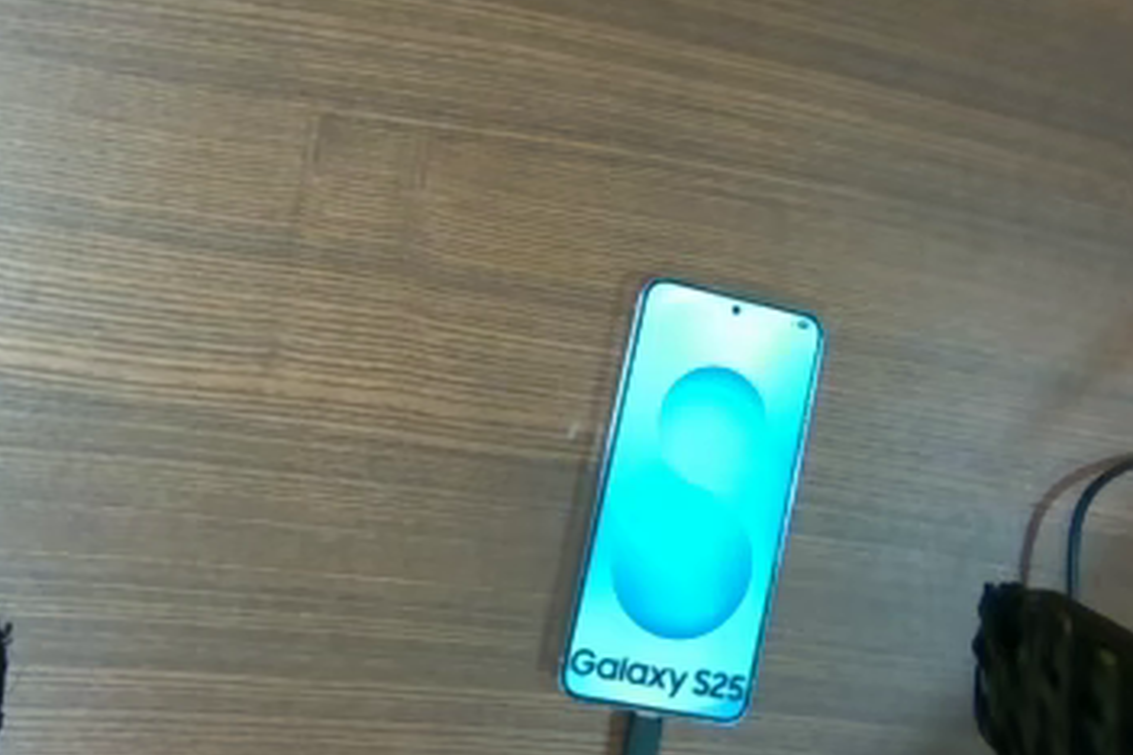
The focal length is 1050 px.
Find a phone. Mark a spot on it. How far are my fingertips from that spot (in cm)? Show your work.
Where the fingertips would meet: at (498, 638), depth ≈ 9.5 cm
Phone: at (724, 350), depth ≈ 36.8 cm
Forward = object depth − fingertip depth = 36.8 − 9.5 = 27.3 cm
Right of the fingertips ≈ 7.7 cm
Down from the fingertips ≈ -0.5 cm
Total distance = √(forward² + right² + down²) = √(27.3² + 7.7² + (-0.5)²) = 28.4 cm
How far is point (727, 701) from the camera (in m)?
0.362
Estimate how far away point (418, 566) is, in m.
0.350
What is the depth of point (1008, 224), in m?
0.408
